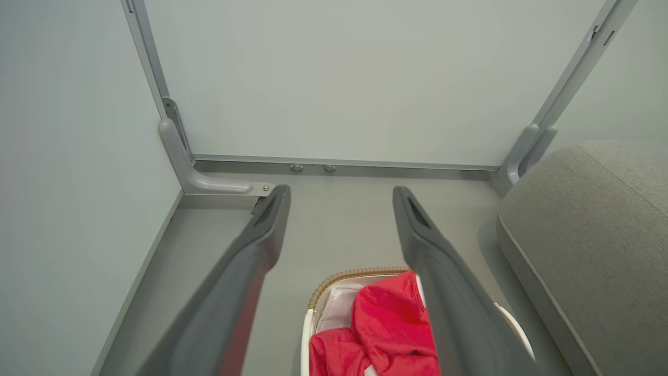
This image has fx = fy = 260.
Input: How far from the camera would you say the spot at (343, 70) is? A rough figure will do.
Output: around 58 centimetres
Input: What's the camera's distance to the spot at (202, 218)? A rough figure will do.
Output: around 64 centimetres
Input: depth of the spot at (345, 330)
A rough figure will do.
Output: around 35 centimetres
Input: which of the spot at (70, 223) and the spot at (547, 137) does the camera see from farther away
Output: the spot at (547, 137)
